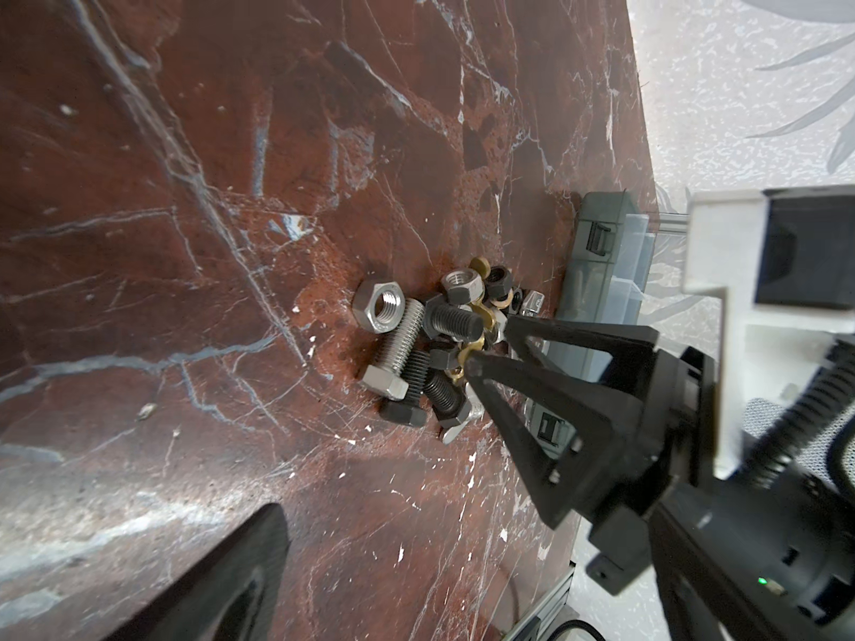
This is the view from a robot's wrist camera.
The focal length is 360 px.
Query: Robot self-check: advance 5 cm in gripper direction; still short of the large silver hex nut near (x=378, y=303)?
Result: yes
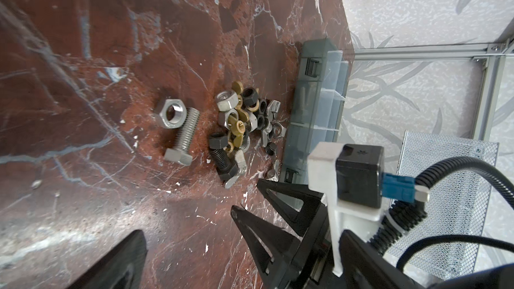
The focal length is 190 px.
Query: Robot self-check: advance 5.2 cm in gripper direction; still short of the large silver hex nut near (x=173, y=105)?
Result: yes
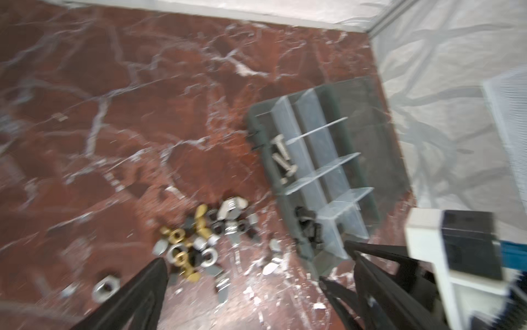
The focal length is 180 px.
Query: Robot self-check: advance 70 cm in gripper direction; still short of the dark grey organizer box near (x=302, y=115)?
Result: no
